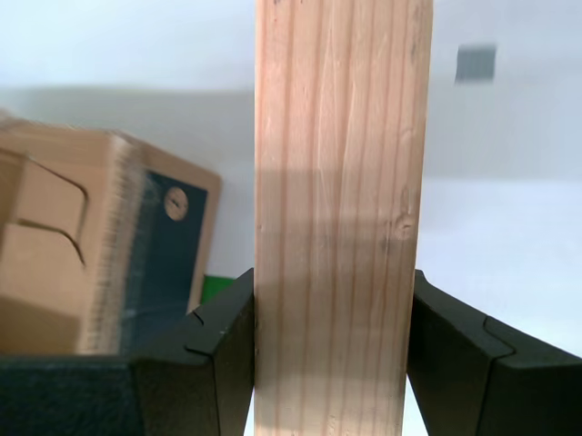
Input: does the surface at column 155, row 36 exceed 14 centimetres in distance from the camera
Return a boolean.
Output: true
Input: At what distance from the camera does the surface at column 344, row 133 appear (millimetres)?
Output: 76 millimetres
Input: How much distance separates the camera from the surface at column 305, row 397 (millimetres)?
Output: 86 millimetres
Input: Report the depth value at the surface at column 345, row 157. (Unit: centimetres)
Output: 7.6 centimetres
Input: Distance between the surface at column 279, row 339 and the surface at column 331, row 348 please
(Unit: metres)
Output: 0.012 metres
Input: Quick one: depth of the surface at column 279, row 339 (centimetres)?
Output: 8.4 centimetres
